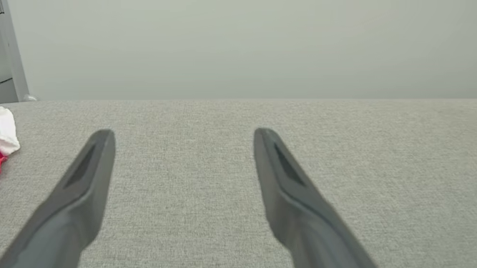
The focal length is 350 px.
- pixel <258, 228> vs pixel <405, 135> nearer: Pixel <258, 228>
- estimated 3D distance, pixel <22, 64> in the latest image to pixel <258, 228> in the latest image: 63 cm
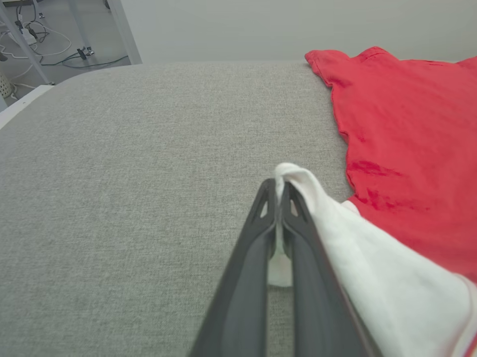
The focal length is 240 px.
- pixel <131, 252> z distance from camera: 17 cm
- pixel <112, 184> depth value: 21 cm
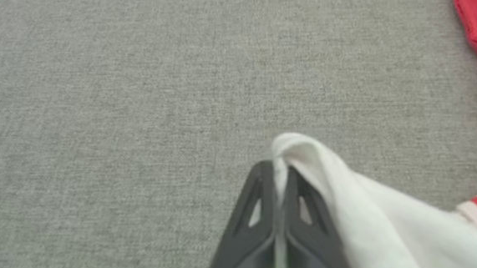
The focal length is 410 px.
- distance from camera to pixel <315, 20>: 20 cm
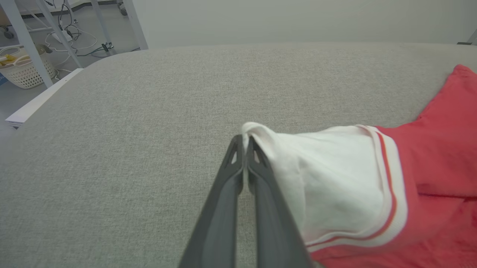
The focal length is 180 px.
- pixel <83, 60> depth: 119 cm
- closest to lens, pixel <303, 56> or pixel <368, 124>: Pixel <368, 124>
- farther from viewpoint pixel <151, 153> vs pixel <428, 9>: Pixel <428, 9>
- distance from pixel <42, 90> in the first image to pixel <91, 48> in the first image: 16 cm
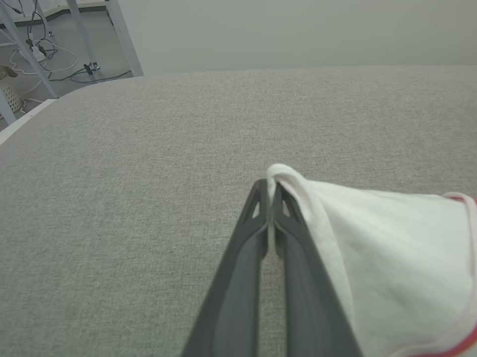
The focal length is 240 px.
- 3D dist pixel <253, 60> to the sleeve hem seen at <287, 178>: 57 cm
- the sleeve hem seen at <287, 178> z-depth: 9 cm
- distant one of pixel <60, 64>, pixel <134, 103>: Pixel <60, 64>
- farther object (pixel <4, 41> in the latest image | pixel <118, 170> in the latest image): Pixel <4, 41> in the latest image
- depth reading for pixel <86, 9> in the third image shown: 23 cm
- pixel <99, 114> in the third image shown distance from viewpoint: 17 cm
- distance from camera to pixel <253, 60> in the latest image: 58 cm
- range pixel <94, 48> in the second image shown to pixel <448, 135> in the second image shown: 172 cm
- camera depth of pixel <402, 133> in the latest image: 21 cm
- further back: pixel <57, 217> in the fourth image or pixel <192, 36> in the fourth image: Pixel <192, 36> in the fourth image
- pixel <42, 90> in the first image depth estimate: 68 cm
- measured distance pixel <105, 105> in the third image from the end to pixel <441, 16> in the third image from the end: 16 cm
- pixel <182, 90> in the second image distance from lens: 29 cm
